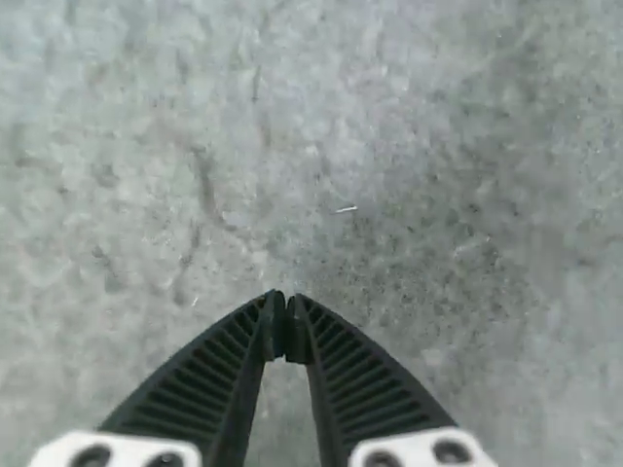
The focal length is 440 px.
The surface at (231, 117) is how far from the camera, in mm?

Approximately 159 millimetres.

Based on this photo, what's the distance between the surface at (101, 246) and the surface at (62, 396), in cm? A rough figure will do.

I get 5 centimetres.

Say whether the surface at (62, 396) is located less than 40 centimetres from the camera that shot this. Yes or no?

Yes

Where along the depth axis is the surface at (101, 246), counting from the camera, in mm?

Approximately 155 millimetres.

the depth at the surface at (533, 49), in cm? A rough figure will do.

Depth: 17 centimetres.

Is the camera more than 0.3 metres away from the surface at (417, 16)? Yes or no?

No

